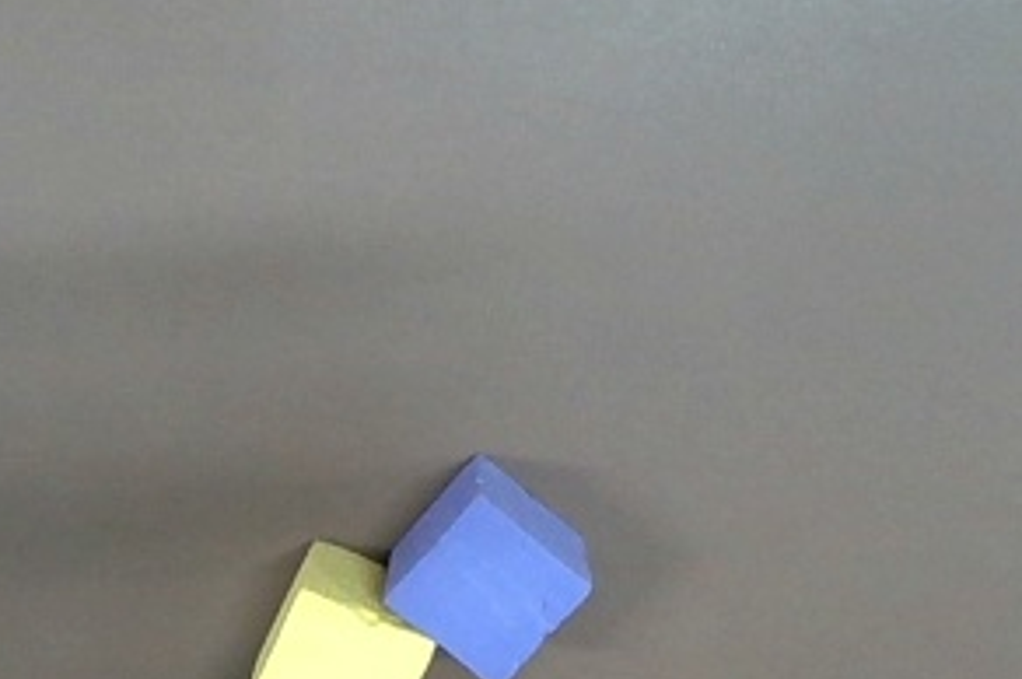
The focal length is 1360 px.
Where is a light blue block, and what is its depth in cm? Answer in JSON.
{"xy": [491, 572], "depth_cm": 52.5}
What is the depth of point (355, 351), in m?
0.564
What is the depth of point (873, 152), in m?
0.543
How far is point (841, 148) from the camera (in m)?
0.543
